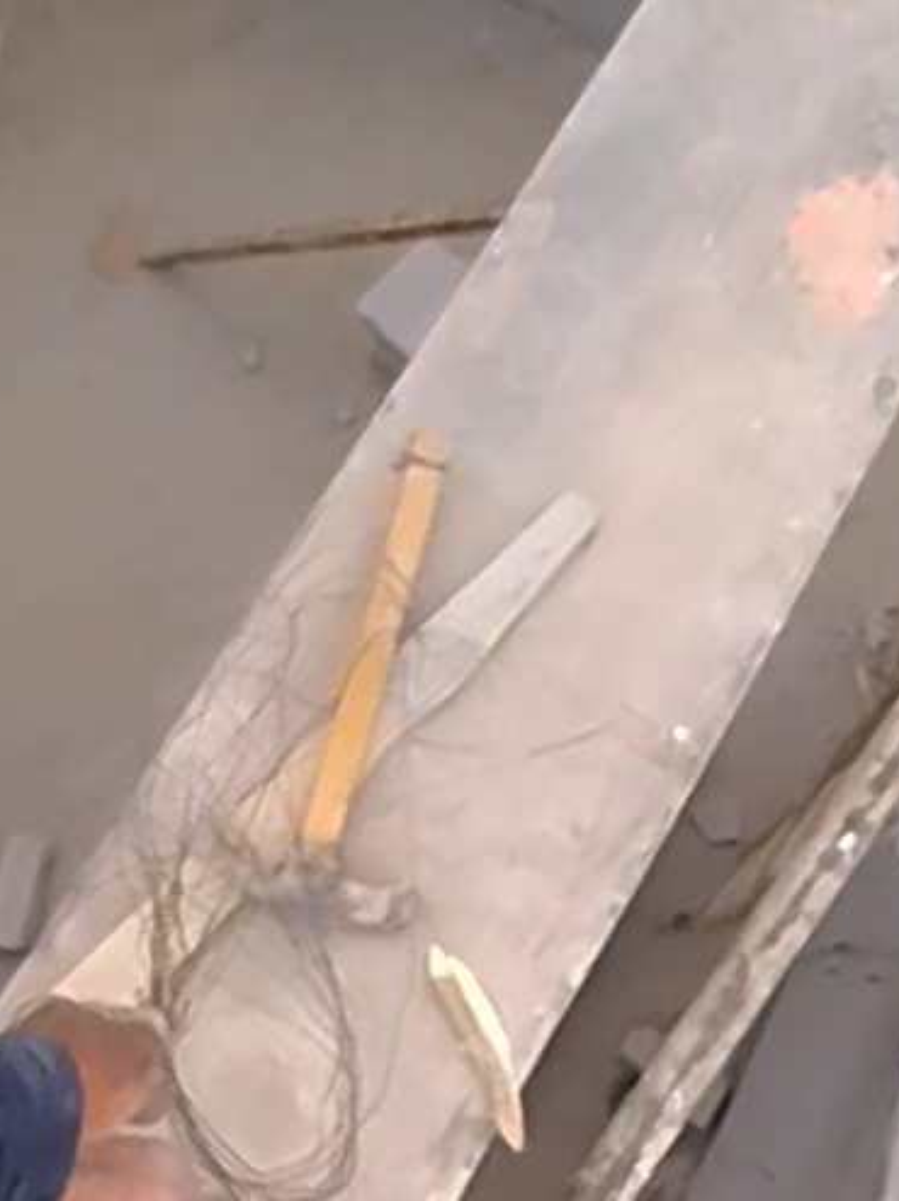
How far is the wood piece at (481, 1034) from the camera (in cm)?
91.6
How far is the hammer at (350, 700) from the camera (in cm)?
93.1
